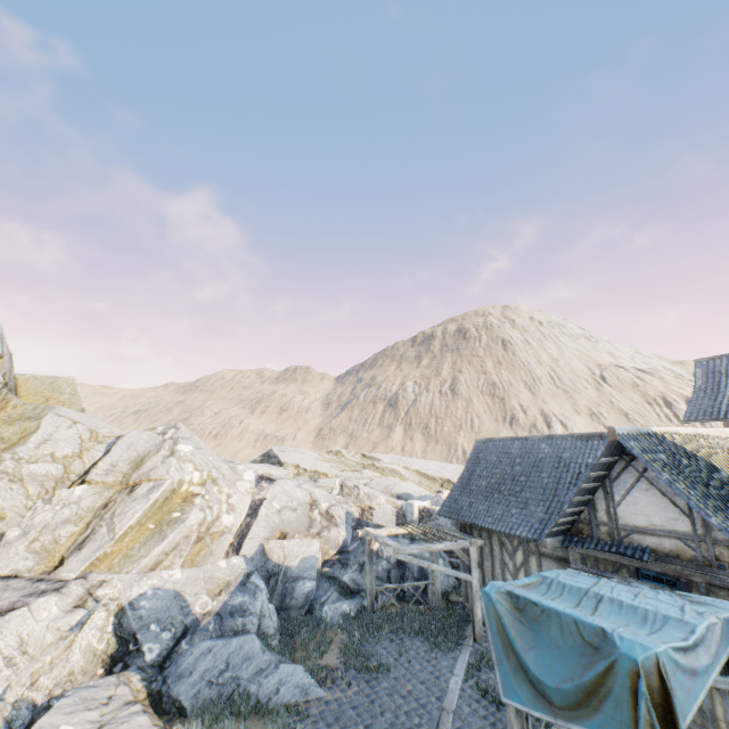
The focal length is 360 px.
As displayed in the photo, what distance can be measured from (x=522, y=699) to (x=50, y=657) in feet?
38.6

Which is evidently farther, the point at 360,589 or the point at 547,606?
the point at 360,589

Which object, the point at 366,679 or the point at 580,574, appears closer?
the point at 580,574

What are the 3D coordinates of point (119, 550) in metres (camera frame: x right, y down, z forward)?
(-8.72, 6.62, 12.95)

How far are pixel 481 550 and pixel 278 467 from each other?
62.9 feet

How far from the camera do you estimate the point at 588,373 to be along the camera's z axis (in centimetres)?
7825

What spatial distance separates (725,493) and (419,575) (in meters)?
11.2

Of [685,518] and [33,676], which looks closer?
[685,518]

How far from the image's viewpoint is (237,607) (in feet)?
38.9

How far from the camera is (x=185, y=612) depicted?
11352 mm

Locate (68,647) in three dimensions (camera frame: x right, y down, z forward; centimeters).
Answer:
(-815, 780, 1005)

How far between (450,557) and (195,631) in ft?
39.2

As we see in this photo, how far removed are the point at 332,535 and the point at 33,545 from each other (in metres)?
11.4

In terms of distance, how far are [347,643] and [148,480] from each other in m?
10.00

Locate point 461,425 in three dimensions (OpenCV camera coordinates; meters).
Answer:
(18.32, 11.46, 68.56)

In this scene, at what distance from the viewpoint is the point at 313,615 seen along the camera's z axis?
1328cm

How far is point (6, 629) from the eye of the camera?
996 cm

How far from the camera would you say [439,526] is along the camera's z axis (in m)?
14.2

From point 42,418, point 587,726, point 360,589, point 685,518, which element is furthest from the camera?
point 42,418

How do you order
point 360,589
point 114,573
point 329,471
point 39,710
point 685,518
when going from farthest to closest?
point 329,471 > point 360,589 > point 114,573 > point 39,710 > point 685,518

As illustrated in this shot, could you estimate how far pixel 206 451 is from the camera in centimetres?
1819

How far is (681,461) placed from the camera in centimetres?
855

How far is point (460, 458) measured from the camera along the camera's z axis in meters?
60.7
